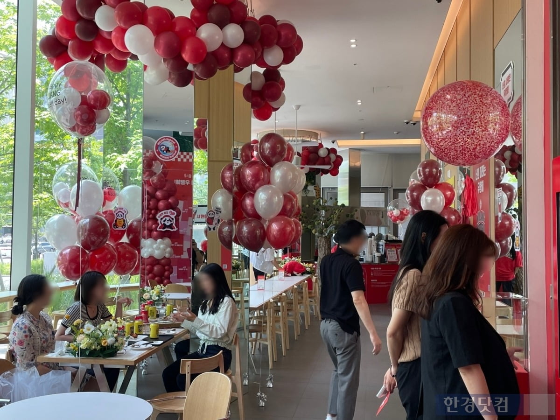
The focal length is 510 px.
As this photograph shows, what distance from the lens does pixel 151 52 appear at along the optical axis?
4074mm

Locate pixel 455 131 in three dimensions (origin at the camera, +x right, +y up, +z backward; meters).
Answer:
(1.12, 0.50, -3.26)

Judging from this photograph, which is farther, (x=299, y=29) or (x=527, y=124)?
(x=299, y=29)

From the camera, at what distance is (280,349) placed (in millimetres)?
7406

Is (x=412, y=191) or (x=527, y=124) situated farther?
(x=412, y=191)

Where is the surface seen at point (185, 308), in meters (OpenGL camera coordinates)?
(-0.92, -0.96, -4.98)

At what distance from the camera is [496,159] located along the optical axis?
421cm

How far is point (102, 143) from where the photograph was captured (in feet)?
18.1

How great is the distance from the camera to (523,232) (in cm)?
311

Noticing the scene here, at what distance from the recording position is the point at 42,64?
6.12 m

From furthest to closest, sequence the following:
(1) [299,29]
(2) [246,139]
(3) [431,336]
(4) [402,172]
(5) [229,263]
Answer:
1. (4) [402,172]
2. (2) [246,139]
3. (1) [299,29]
4. (5) [229,263]
5. (3) [431,336]

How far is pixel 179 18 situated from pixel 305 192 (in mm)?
11146

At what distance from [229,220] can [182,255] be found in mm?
966

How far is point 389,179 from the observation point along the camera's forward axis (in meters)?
17.9

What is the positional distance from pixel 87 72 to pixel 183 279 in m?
2.71

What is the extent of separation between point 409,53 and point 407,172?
10305 mm

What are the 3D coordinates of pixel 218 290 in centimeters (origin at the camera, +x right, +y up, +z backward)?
(-53, -70, -439)

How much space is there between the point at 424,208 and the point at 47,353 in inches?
167

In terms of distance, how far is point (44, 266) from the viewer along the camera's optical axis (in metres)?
5.05

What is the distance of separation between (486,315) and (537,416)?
139cm

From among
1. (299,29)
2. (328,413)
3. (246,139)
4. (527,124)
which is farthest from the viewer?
(246,139)

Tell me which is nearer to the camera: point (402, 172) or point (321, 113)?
point (321, 113)

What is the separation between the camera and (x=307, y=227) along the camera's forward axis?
12367mm
